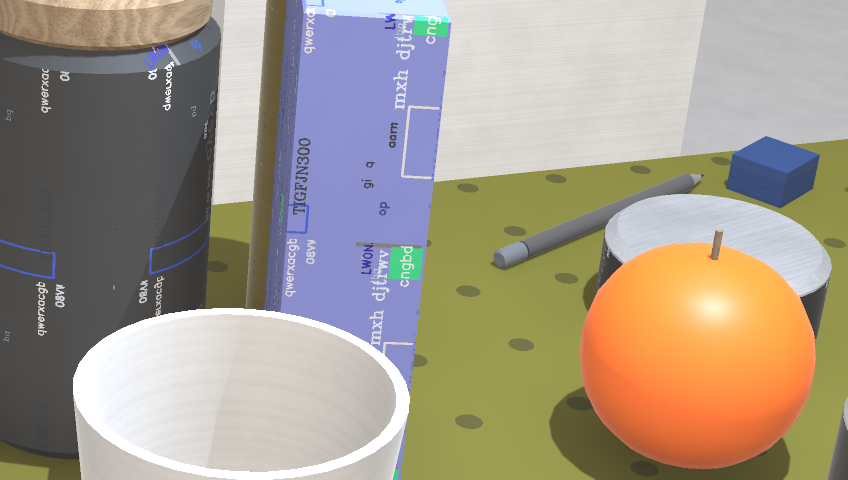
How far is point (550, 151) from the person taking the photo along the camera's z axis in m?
2.05

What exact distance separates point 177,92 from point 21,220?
0.196 ft

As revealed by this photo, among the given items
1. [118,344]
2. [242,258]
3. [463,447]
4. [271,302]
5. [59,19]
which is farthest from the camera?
[242,258]

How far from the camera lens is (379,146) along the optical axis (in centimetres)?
52.6

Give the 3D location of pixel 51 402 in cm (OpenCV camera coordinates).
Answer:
(-11.4, 5.0, 59.7)

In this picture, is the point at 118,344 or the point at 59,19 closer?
the point at 118,344

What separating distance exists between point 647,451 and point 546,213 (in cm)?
20.6

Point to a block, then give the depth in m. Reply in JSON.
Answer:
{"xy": [772, 171], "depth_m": 0.843}

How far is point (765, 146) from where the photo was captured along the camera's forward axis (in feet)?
2.83

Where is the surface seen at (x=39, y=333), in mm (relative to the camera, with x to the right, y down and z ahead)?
(-116, 28, 587)

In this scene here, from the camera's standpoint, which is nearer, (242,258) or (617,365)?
(617,365)

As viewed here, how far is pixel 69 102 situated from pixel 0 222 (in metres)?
0.05

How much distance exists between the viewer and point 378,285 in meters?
0.55

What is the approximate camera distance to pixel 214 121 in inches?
23.46

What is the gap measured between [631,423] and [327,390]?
0.553 ft

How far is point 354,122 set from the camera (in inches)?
20.56

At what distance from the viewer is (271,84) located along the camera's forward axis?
652 mm

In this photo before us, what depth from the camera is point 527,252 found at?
770 mm
